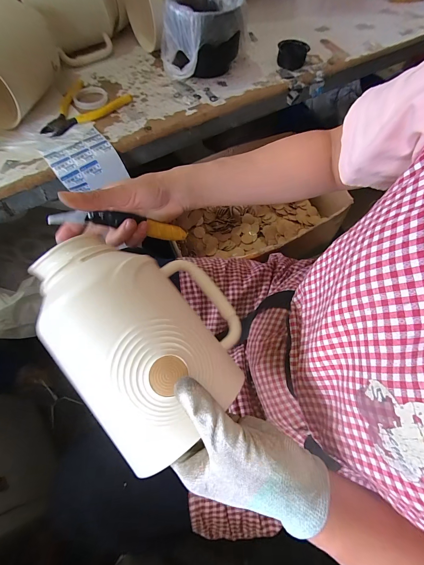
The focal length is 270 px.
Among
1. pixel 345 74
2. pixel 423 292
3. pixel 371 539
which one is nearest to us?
pixel 423 292

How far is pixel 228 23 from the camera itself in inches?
19.67

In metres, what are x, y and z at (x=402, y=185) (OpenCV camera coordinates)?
(0.155, -0.078, 0.220)

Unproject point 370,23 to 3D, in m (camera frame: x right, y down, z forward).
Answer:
(0.426, -0.698, 0.730)

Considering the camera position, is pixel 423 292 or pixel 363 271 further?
pixel 363 271

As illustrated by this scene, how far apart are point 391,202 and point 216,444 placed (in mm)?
234

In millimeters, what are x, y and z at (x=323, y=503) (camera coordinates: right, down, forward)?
(84, 167, 204)

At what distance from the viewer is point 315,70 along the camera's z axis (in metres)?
0.613

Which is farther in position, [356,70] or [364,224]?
[356,70]

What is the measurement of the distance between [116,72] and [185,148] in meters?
0.242

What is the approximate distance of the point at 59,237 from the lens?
0.350m

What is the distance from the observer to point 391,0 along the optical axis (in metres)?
0.802

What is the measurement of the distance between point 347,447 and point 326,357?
0.076m

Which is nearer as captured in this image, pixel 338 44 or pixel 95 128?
pixel 95 128

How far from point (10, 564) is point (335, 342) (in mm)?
930

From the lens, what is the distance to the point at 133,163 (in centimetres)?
51.3

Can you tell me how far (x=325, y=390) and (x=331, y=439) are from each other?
0.043 metres

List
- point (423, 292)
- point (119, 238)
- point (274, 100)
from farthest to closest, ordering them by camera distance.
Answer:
point (274, 100) → point (119, 238) → point (423, 292)

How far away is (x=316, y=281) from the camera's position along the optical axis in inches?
11.47

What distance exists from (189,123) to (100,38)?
0.377 m

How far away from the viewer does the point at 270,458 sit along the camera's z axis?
20.1 centimetres

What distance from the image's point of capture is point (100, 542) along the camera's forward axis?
73.8cm

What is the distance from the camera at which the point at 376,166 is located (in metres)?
0.276
